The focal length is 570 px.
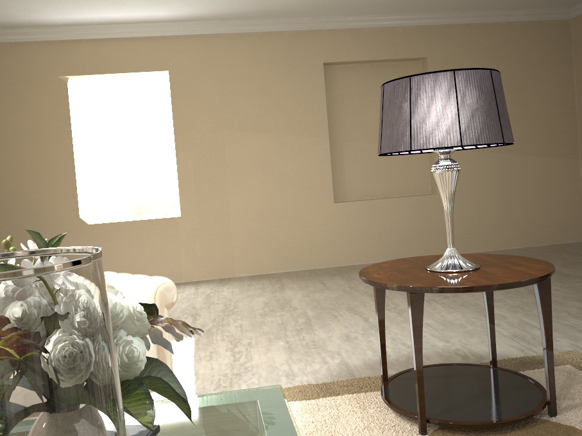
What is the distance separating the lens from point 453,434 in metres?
1.87

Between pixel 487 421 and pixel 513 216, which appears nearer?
pixel 487 421

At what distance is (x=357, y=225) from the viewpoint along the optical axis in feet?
17.9

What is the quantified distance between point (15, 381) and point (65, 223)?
4.88 metres

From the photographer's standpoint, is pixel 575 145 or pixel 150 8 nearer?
pixel 150 8

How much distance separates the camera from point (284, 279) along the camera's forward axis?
16.4 ft

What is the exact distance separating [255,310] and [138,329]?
2830 mm

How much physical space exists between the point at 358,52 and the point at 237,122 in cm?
134

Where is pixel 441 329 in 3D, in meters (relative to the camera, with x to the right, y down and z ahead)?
(0.81, 0.60, 3.11)

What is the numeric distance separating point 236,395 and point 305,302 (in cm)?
286

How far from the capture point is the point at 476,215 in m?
5.64

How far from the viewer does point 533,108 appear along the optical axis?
18.6 ft

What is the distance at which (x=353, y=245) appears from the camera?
215 inches

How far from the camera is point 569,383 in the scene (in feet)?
7.25

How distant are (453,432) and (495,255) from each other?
2.41ft

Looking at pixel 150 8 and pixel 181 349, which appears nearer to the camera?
pixel 181 349

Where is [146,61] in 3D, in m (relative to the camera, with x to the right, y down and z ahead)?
(-1.31, -1.42, 5.08)

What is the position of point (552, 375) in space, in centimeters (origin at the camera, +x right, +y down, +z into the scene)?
(87, 52, 193)

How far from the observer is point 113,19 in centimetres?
485

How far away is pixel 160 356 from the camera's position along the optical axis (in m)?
2.08

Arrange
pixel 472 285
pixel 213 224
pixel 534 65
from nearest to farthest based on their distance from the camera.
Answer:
pixel 472 285
pixel 213 224
pixel 534 65

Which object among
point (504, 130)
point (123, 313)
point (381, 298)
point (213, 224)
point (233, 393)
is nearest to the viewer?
point (123, 313)

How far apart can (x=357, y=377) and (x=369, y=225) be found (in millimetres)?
3158
